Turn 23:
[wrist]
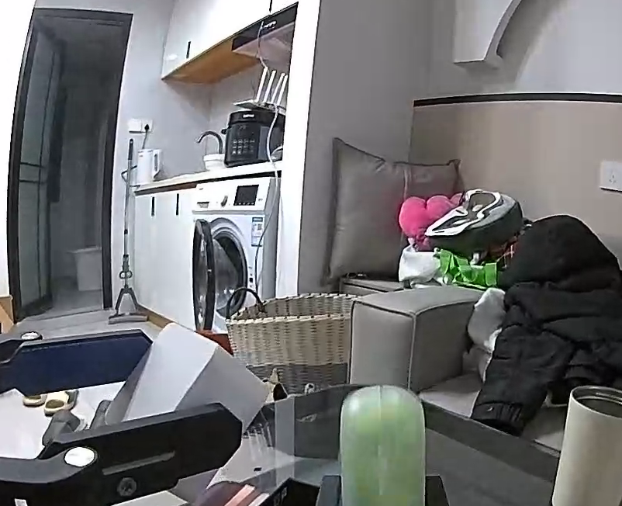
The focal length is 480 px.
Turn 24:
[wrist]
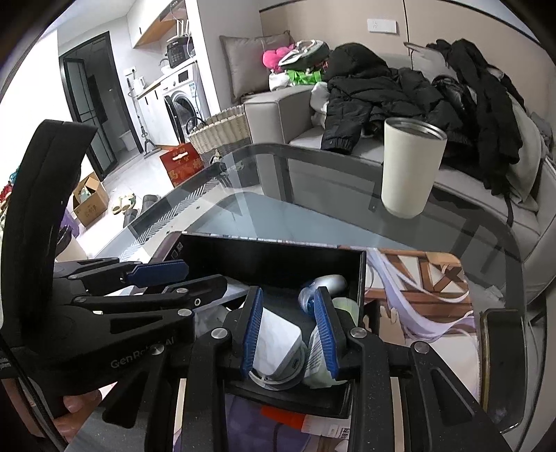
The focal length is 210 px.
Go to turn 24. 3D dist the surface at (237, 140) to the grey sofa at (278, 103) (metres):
0.42
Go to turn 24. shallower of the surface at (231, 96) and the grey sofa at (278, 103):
grey sofa at (278, 103)
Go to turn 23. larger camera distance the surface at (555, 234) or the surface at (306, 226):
surface at (306, 226)
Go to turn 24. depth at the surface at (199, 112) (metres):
1.19
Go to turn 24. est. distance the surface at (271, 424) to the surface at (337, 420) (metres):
0.06
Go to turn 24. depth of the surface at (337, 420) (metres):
0.11
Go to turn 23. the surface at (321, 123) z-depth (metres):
1.62
